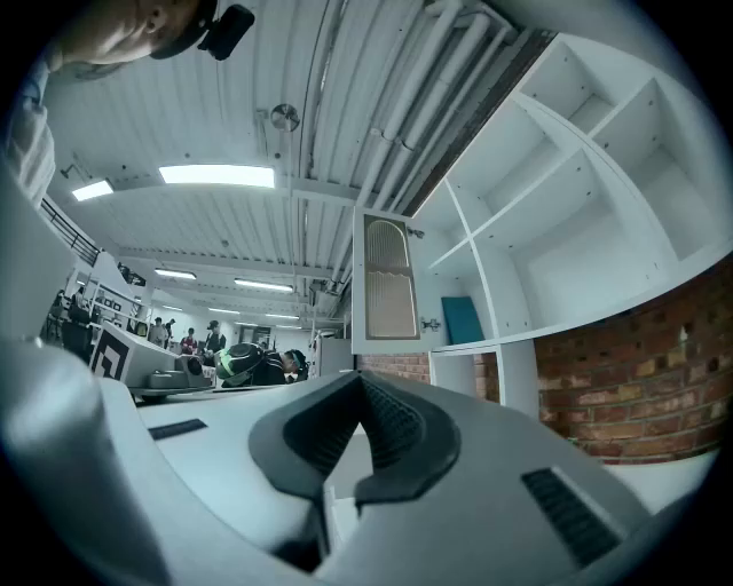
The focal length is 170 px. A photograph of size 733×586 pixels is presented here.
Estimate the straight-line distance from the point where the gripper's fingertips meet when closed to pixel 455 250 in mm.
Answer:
571

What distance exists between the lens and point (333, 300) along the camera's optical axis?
3.234 metres

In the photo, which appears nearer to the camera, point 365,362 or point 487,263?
point 487,263

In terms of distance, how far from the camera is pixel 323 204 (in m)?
1.877

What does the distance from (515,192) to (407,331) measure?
68.8 centimetres

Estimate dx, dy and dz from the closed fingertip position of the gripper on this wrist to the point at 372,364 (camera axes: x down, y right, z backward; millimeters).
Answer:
(822, 83, -1825)

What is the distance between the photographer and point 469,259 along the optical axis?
0.596m

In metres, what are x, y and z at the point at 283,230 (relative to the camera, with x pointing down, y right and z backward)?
(-0.830, -1.161, -2.230)

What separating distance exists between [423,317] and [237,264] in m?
3.399

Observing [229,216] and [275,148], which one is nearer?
[275,148]

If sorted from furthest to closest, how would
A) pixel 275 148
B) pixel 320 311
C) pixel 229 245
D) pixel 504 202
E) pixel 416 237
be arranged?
pixel 320 311, pixel 229 245, pixel 275 148, pixel 416 237, pixel 504 202

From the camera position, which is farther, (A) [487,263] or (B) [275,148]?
(B) [275,148]

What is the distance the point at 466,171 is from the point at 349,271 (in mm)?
2305

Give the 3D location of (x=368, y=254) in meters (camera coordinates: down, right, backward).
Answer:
(-0.141, 0.008, -0.686)

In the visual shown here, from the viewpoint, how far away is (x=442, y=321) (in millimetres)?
675

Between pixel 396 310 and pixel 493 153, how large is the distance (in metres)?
0.694

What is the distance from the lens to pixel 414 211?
1420 millimetres

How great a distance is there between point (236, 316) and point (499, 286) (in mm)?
4495

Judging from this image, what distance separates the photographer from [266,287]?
3.124 metres

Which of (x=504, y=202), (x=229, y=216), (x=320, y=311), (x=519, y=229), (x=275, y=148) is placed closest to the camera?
(x=519, y=229)

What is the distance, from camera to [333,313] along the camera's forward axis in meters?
3.273

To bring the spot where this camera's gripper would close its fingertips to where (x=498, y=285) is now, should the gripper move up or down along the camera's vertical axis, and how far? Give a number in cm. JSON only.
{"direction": "up", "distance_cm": 6.5}

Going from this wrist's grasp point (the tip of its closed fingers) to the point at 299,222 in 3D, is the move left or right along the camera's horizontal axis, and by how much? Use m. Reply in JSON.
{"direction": "left", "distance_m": 0.876}

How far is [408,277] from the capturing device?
70.2 centimetres

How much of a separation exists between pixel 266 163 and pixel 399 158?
1.239m

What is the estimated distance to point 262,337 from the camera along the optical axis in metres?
3.398

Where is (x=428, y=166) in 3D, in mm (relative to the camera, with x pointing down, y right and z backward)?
(-969, 492, -1152)
